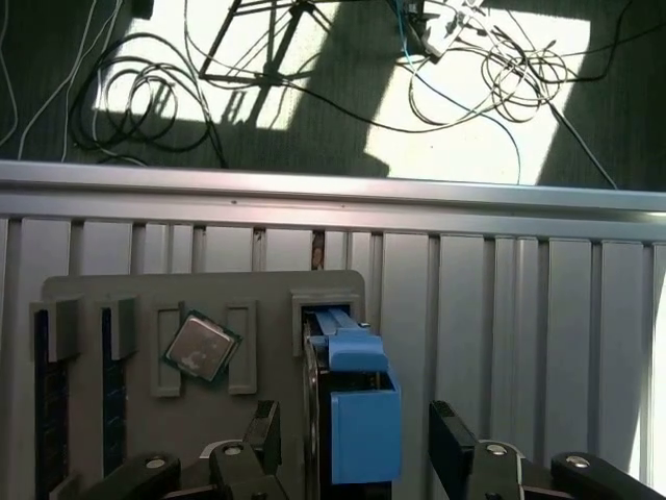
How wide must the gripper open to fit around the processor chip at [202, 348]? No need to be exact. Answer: 37 millimetres
